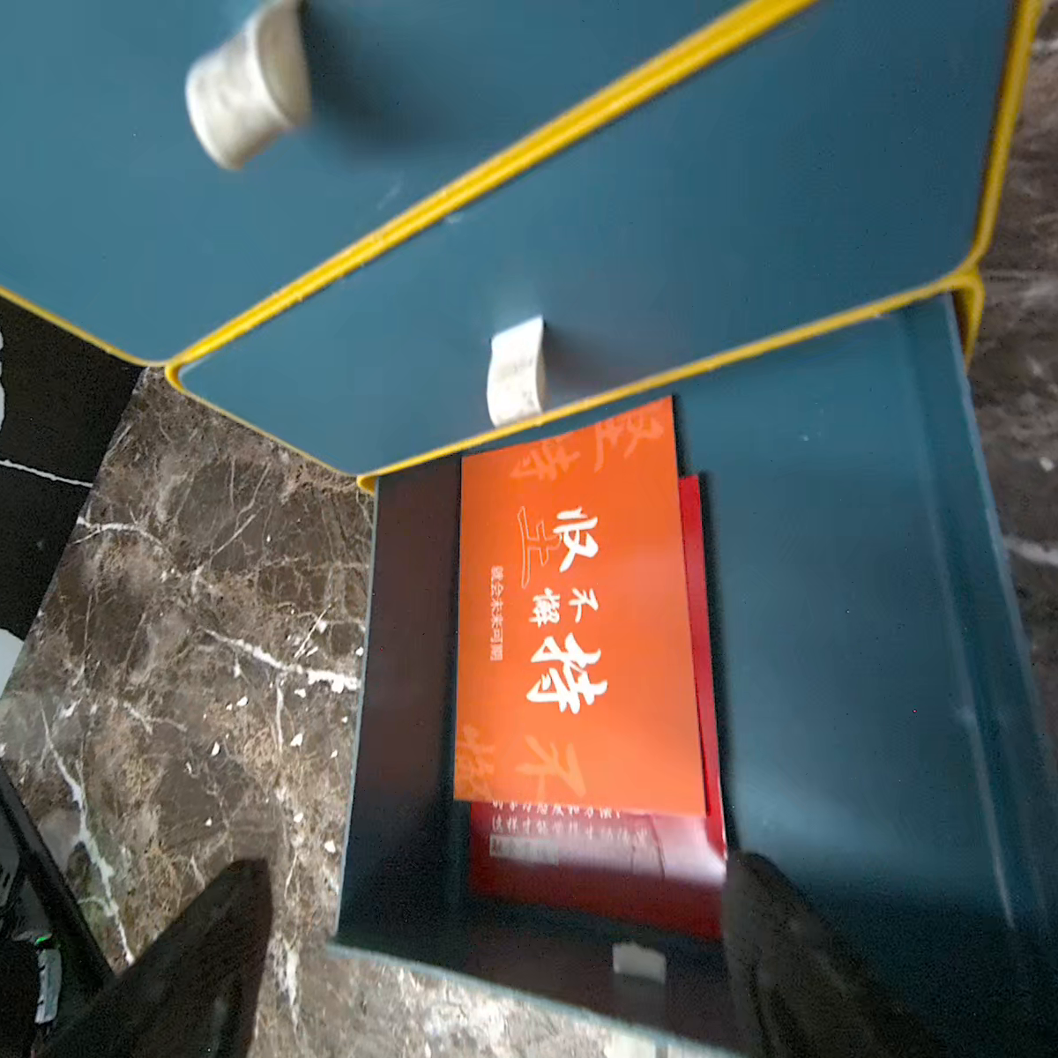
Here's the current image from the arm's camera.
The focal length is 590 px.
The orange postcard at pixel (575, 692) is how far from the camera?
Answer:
22.7 cm
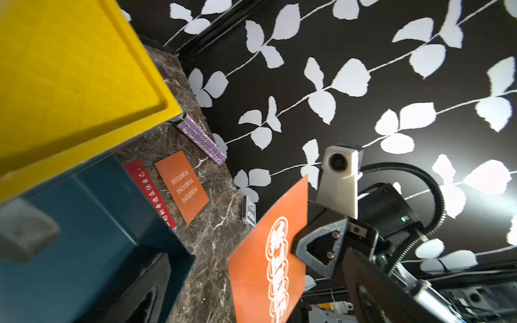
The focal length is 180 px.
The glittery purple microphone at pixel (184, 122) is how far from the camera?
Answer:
45.3 cm
